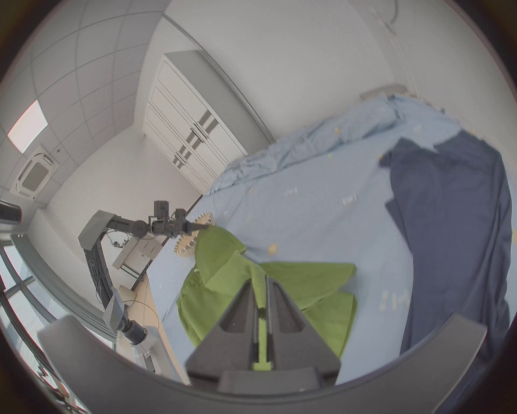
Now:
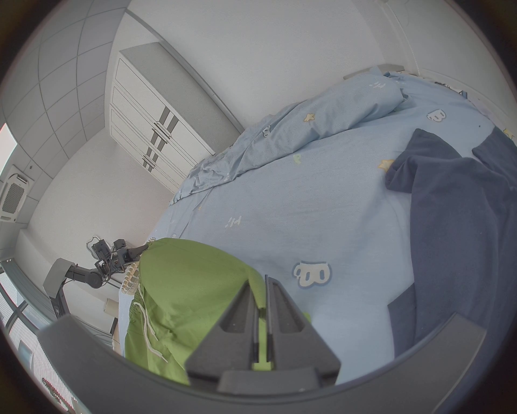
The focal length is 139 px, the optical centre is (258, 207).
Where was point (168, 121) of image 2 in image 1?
[208, 123]
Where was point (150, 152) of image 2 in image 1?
[183, 150]
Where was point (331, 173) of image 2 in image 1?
[352, 162]
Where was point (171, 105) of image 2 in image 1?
[213, 109]
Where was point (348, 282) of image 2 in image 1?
[365, 200]
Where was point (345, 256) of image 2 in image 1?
[362, 191]
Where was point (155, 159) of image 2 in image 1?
[187, 157]
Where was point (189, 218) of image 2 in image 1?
[241, 198]
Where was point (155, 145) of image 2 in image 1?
[190, 143]
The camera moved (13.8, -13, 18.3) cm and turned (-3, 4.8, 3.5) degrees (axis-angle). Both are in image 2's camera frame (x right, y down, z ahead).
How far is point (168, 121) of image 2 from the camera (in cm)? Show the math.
In image 1: (208, 123)
Lens distortion: too large to triangulate
Estimated depth ≈ 105.3 cm
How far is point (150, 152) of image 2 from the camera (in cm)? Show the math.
In image 1: (183, 150)
Lens distortion: too large to triangulate
Estimated depth ≈ 151.0 cm
